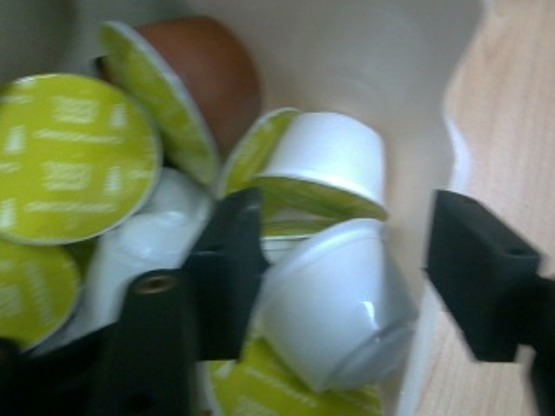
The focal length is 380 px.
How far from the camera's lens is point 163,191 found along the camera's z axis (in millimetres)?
112

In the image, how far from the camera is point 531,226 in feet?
0.583

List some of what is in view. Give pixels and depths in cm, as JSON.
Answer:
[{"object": "white capsule", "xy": [335, 307], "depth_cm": 8.5}]

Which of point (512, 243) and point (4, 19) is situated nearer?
point (512, 243)

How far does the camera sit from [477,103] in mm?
195

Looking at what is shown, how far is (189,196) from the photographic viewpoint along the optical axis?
0.380ft

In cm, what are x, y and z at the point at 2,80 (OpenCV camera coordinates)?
(-8.5, -4.0, 12.5)

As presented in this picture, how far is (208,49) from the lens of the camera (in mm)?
100

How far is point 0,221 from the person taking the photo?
0.114 meters

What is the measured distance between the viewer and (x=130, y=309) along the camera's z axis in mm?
64

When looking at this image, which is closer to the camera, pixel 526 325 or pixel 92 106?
pixel 526 325

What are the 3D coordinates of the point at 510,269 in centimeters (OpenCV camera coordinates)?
(4.4, 1.2, 6.8)

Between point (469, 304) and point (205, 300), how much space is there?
0.180 ft

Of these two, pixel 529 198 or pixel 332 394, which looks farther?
pixel 529 198

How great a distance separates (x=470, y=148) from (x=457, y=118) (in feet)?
0.059

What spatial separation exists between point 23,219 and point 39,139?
0.083ft

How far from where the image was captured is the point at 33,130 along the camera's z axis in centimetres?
12.2

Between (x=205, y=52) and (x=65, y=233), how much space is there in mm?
66
